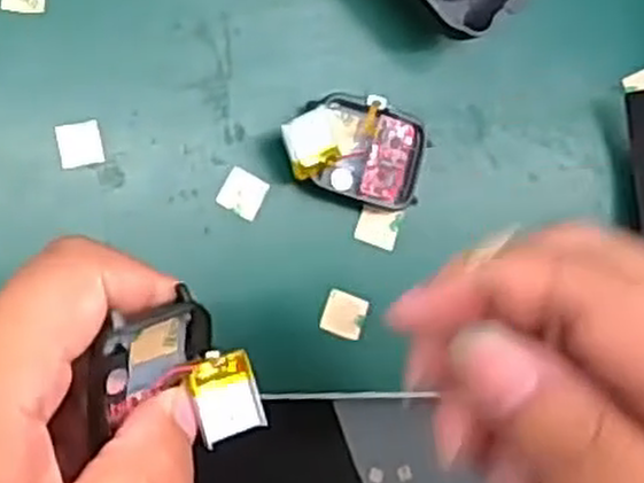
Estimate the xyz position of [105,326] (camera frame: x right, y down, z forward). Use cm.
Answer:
(-5.4, 2.1, 21.7)

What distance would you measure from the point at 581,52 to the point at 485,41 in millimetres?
42

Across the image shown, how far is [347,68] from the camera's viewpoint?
34.5 centimetres

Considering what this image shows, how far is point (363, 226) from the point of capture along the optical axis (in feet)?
1.130

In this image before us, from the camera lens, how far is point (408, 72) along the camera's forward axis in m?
0.352

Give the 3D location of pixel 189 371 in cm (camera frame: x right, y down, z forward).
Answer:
(-3.6, 3.5, 23.7)

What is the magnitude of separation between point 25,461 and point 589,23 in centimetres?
28.8

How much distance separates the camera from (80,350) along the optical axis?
0.686 feet

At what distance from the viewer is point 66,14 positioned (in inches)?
12.02

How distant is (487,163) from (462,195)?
17mm

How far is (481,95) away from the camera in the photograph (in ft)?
1.188

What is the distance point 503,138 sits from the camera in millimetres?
362

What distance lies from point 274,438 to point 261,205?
100mm

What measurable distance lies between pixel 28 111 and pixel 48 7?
39 mm

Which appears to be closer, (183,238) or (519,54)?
(183,238)

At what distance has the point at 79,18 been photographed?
1.008ft

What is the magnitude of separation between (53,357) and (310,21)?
18.7 cm

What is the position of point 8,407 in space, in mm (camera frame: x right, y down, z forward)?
(-71, 38, 194)

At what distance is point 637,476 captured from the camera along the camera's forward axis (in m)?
0.204
